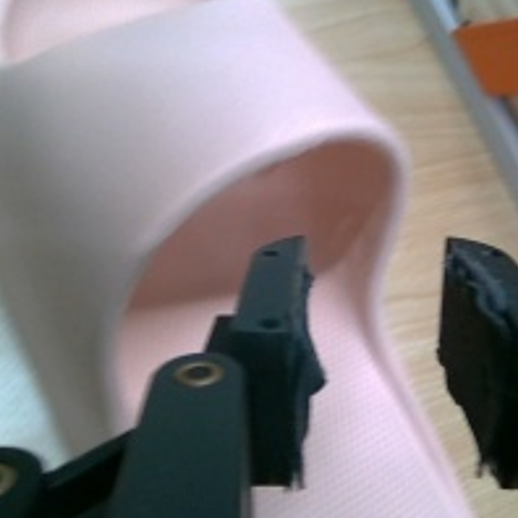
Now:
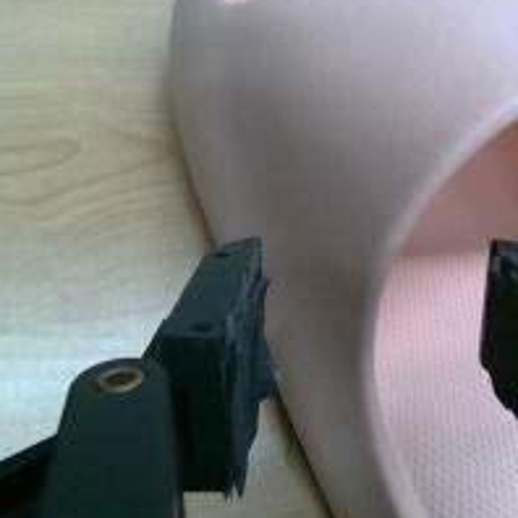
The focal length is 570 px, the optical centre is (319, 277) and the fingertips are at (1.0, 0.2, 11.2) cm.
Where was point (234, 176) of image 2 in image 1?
[6, 236]
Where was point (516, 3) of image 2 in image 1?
[252, 70]
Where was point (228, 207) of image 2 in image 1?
[2, 261]
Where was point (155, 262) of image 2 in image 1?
out of view
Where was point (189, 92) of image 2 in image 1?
out of view
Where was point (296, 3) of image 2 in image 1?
[59, 66]
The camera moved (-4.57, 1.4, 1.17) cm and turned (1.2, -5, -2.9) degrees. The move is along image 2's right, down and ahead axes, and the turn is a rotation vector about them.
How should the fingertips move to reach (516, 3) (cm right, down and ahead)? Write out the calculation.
Same point in image 1: (252, 70)
Lens distortion: small
Without the rotation = (252, 70) rotated by (-1.2, 5, 2.9) degrees = (312, 83)
Disparity in x = 312 - 516 = -204 px
Pixels from centre = 312 - 319 = -7 px
Depth = (focal length × move right - pixels from centre × move ahead) / disparity = (570 × (-4.57) - (-7) × 1.17) / (-204) = (-2604.9 - (-8.19)) / (-204) = -2596.71 / (-204) = 12.7 cm
Right of the camera = (x - centre x) × depth / focal length = (516 - 319) × 12.7 / 570 = 4.4 cm
Down from the camera = (y - centre y) × depth / focal length = (3 - 277) × 12.7 / 570 = -6.1 cm
From the fingertips = (right, down, depth) - fingertips = (4.4, -6.1, 12.7) - (1.0, 0.2, 11.2) = (3.4, -6.3, 1.5) cm
Would closing now pinch that exact spot? no
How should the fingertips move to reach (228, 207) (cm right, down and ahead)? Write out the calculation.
Same point in image 1: (2, 261)
Lens distortion: small
Without the rotation = (2, 261) rotated by (-1.2, 5, 2.9) degrees = (65, 259)
Disparity in x = 65 - 228 = -163 px
Pixels from centre = 65 - 319 = -254 px
Depth = (focal length × move right - pixels from centre × move ahead) / disparity = (570 × (-4.57) - (-254) × 1.17) / (-163) = (-2604.9 - (-297.18)) / (-163) = -2307.72 / (-163) = 14.2 cm
Right of the camera = (x - centre x) × depth / focal length = (228 - 319) × 14.2 / 570 = -2.3 cm
Down from the camera = (y - centre y) × depth / focal length = (207 - 277) × 14.2 / 570 = -1.7 cm
From the fingertips = (right, down, depth) - fingertips = (-2.3, -1.7, 14.2) - (1.0, 0.2, 11.2) = (-3.3, -1.9, 3.0) cm
Would closing now pinch that exact spot? no
